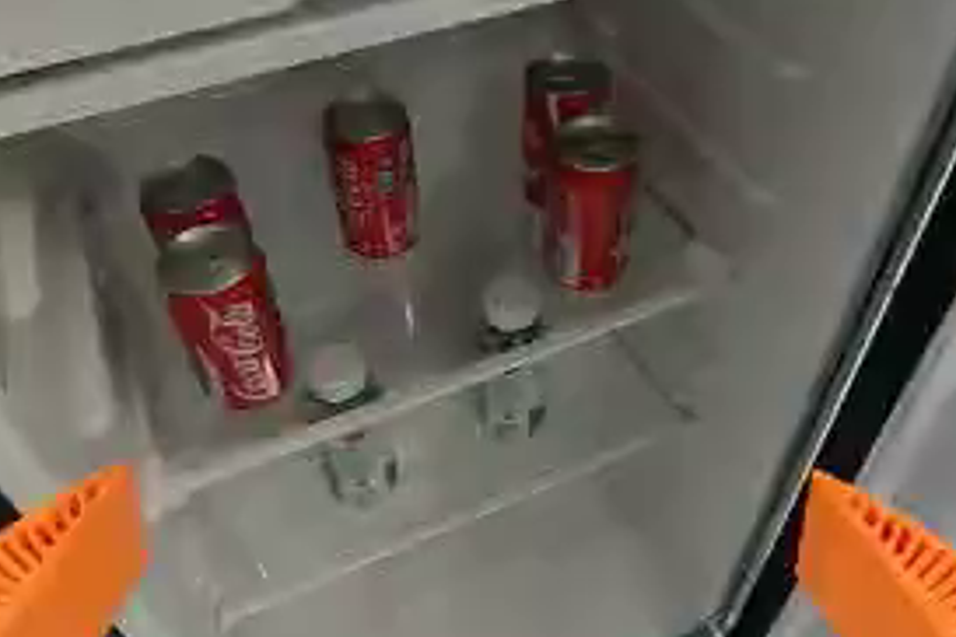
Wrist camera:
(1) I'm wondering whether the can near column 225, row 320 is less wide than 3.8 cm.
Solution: No.
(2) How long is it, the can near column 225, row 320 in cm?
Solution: About 10.8 cm.
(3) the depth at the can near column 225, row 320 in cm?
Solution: About 44.6 cm.
